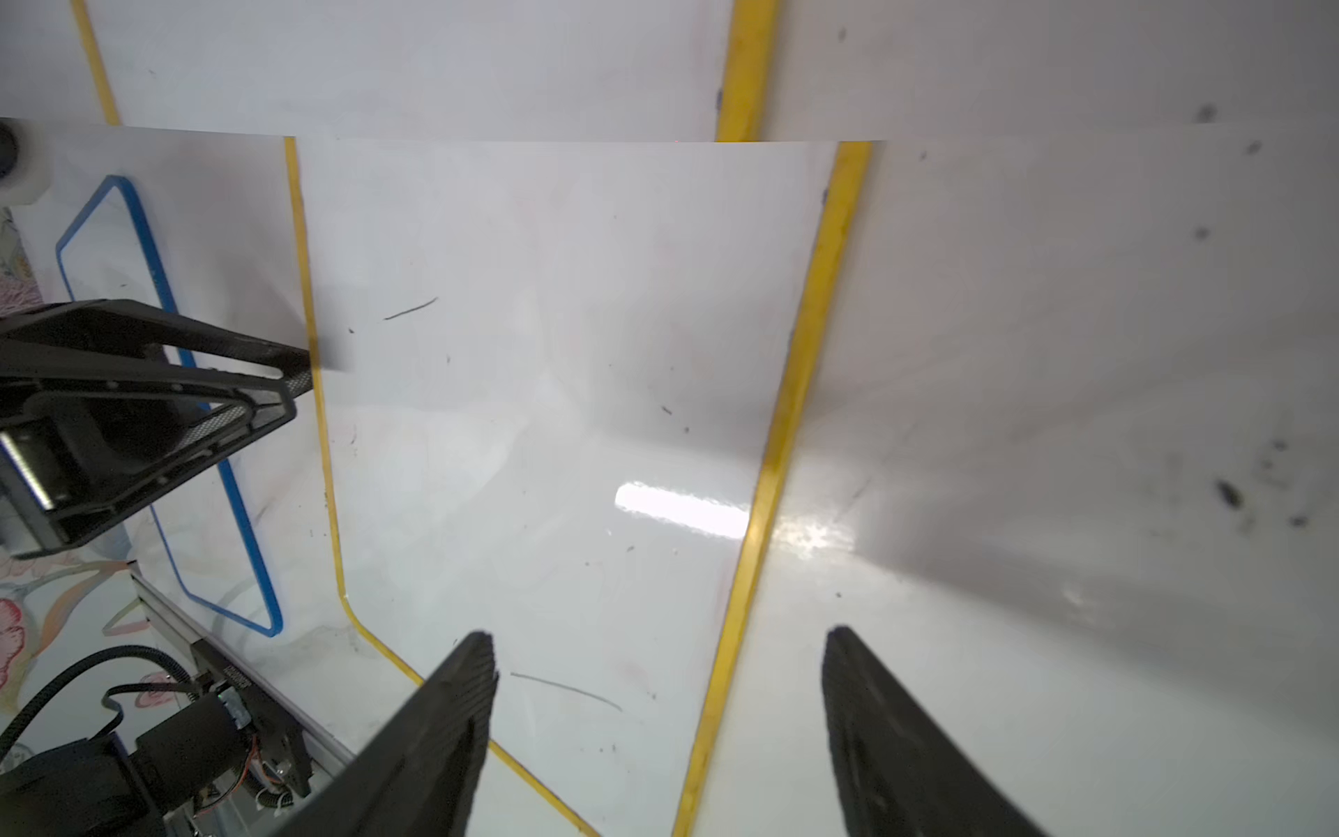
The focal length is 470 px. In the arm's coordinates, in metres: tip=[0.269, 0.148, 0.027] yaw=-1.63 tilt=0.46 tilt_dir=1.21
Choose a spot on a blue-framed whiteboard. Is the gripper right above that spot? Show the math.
Blue-framed whiteboard: pixel (114, 242)
Where the gripper would land: (723, 554)
Offset right in the image: about -0.338 m
Offset up in the image: about 0.073 m
Image right, in the arm's axes = (cos(yaw), sin(yaw)) = (cos(-1.63), sin(-1.63)) = (-0.059, -0.998)
Image up, in the arm's axes = (-sin(yaw), cos(yaw)) = (0.998, -0.059)
Move = offset right * image right + offset up * image up = -0.338 * (-0.059, -0.998) + 0.073 * (0.998, -0.059) = (0.093, 0.333) m
Target = tip + move = (0.269, 0.148) + (0.093, 0.333) = (0.362, 0.481) m
Length of the move = sqrt(0.093^2 + 0.333^2) = 0.346 m
Lined up (within 0.02 m)? 0.346 >= 0.02, so no
